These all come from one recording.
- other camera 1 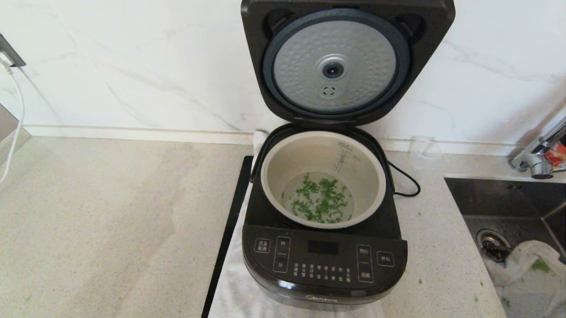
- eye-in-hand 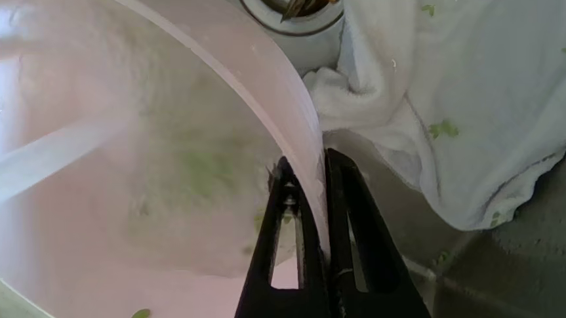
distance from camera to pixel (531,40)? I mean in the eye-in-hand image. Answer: 0.319 meters
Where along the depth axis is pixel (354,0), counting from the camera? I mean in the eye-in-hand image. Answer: 0.352 meters
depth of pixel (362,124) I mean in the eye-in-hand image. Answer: 0.399 meters
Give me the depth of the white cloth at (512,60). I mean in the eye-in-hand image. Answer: 0.330 meters
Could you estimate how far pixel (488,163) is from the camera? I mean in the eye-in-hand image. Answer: 0.372 meters
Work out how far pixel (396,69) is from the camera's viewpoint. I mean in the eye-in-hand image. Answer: 0.362 meters
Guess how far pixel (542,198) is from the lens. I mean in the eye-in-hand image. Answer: 0.351 meters
